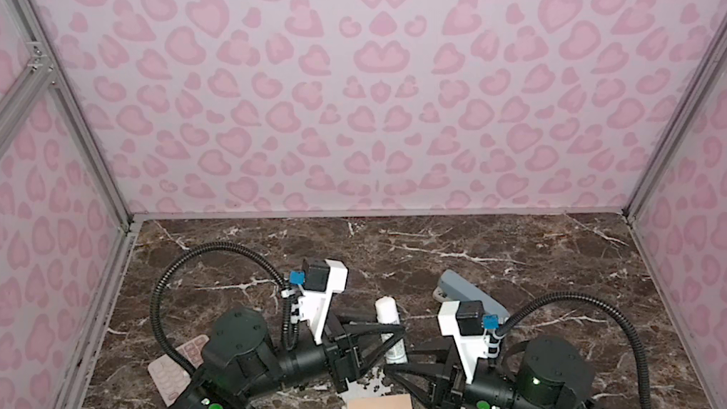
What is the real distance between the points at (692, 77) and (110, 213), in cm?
123.5
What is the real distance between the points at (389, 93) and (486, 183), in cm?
32.6
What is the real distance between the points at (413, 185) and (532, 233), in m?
0.288
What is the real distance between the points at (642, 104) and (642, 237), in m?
0.336
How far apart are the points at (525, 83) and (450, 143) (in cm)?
18.4
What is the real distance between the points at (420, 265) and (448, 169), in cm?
22.7
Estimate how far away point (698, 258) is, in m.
1.061
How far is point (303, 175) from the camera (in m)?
1.185
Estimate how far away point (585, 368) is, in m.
0.548
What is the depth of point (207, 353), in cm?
53.4
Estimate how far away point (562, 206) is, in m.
1.267
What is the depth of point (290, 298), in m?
0.589
